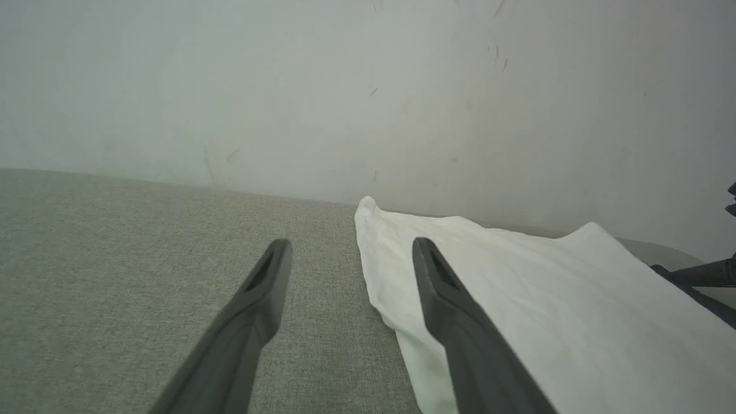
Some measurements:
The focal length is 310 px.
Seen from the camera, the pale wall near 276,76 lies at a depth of 431 mm.
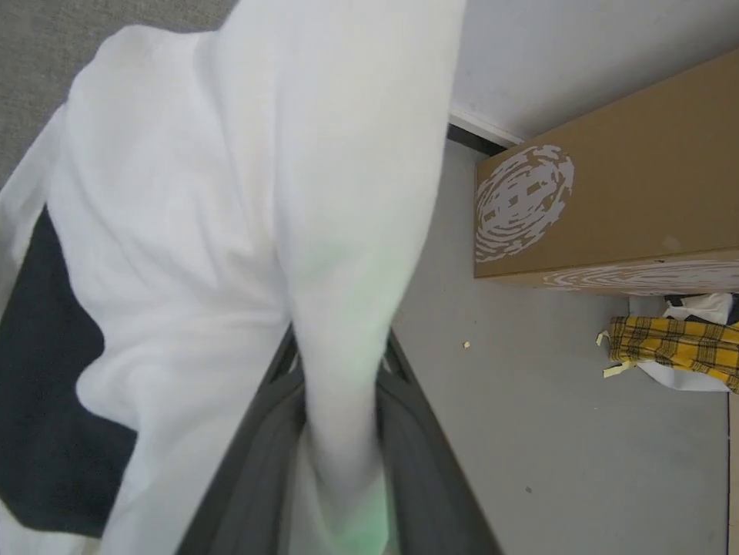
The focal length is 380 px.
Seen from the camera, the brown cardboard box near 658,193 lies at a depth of 523 mm.
